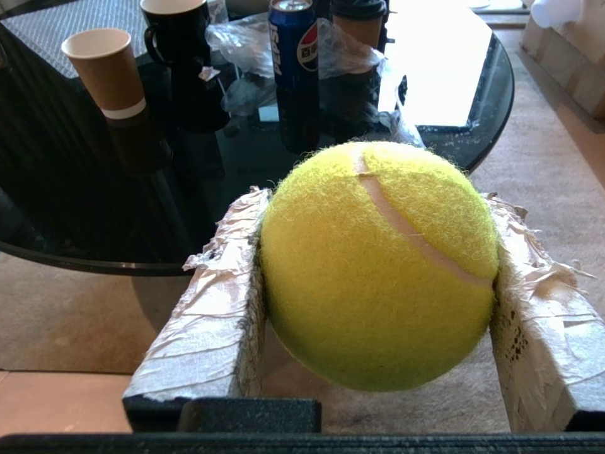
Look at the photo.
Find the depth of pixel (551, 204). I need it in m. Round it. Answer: about 1.01 m
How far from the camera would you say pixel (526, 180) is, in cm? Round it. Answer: about 107 cm
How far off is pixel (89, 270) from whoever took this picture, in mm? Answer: about 422 mm
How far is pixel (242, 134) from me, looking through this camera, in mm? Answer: about 549 mm
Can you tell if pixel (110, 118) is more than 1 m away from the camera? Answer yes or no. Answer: no
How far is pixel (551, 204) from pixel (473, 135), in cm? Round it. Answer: about 65 cm
